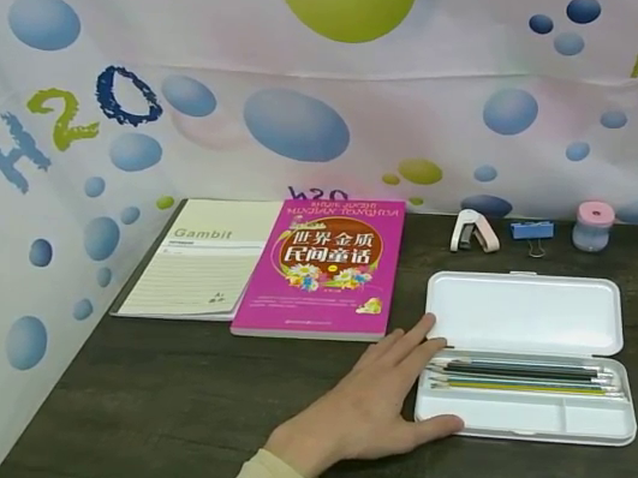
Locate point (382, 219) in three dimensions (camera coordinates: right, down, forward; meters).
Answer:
(0.082, -0.028, 0.732)

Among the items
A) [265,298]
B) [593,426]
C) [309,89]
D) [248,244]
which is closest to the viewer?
[593,426]

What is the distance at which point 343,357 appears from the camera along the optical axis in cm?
60.5

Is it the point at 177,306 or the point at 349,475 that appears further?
the point at 177,306

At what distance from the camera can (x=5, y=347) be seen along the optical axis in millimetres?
642

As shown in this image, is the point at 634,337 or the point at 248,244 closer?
the point at 634,337

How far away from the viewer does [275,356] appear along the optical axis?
0.621m

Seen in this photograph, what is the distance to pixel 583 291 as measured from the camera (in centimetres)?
55.7

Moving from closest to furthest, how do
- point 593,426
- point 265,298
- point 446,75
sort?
point 593,426 → point 446,75 → point 265,298

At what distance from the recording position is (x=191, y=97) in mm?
663

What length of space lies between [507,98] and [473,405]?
341 millimetres

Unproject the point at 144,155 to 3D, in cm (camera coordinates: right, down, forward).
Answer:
(-21.4, -11.7, 75.9)

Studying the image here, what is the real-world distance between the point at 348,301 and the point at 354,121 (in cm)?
22.2

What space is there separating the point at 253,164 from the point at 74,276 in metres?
0.251

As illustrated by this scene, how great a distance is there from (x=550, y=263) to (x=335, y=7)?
40.6cm

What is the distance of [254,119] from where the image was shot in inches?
26.25

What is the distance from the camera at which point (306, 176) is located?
0.743 meters

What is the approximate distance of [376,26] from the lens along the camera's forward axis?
51.9 cm

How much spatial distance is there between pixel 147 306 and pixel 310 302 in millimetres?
185

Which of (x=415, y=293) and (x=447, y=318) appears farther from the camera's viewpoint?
(x=415, y=293)

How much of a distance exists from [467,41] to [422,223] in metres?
0.303

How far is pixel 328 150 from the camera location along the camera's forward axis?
2.245ft

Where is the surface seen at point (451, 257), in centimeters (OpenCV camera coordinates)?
(16.3, 2.7, 69.0)
